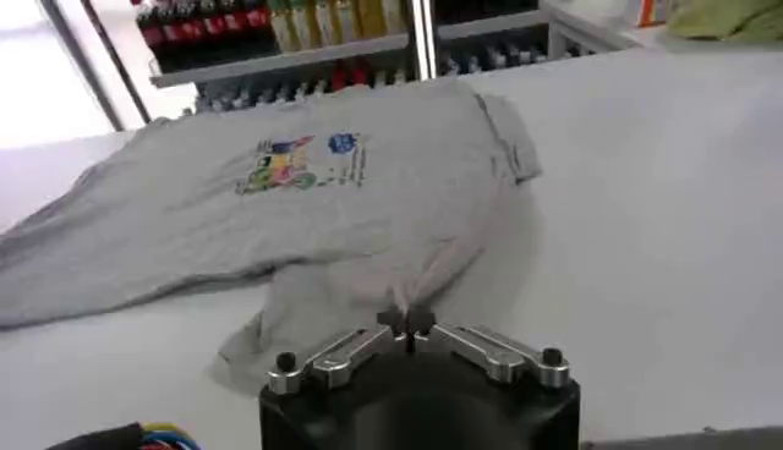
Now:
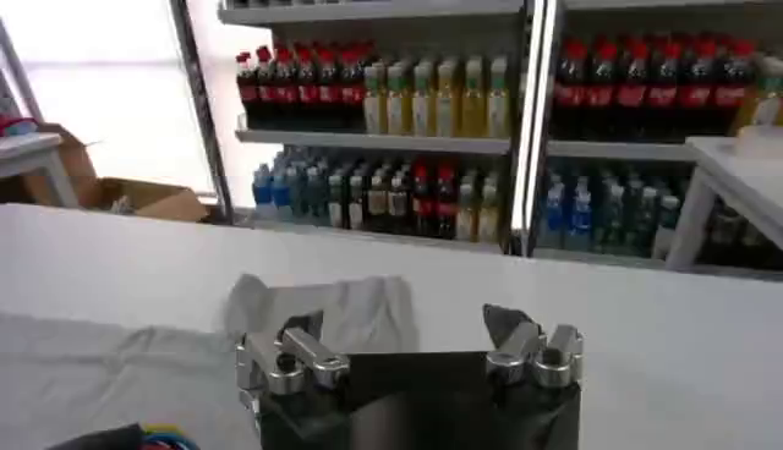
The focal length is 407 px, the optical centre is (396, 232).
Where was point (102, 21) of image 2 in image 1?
out of view
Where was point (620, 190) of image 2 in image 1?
[503, 58]
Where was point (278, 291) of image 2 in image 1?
[275, 130]
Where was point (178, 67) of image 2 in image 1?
[46, 28]
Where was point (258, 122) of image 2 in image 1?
[171, 65]
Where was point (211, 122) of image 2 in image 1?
[124, 72]
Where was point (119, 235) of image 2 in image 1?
[119, 141]
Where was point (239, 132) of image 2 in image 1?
[153, 79]
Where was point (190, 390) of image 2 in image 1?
[249, 175]
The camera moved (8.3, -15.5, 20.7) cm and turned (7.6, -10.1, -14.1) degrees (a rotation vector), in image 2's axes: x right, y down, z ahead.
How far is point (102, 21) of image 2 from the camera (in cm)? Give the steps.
In image 1: out of view, so can't triangulate
Depth by eye ≈ 204.9 cm
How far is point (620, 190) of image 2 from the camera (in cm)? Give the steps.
In image 1: (503, 58)
Lens distortion: small
Corrected for the turn = (503, 58) rotated by (-7.6, 10.1, 14.1) degrees = (612, 149)
Shift in y = 149 - 190 = -41 px
Pixels from centre = 149 - 232 = -83 px
Depth = (focal length × move down - pixels from centre × move ahead) / shift = (407 × (-15.5) - (-83) × 20.7) / (-41) = (-6308.5 - (-1718.1)) / (-41) = -4590.4 / (-41) = 112.0 cm
